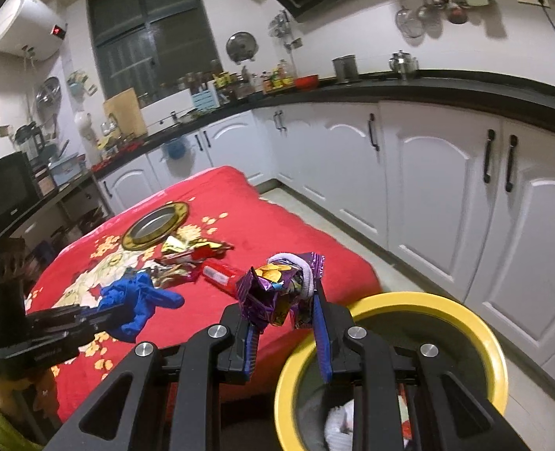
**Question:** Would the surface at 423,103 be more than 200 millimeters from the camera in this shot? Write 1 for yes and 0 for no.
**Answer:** 1

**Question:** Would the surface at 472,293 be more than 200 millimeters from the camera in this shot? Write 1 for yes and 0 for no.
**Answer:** 1

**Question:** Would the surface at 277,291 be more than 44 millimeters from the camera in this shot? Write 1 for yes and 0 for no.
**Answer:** 1

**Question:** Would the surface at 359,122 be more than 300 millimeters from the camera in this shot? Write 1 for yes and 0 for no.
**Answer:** 1

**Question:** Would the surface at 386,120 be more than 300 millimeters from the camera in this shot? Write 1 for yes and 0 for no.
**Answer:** 1

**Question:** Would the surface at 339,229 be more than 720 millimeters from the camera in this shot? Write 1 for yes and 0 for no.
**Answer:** 1

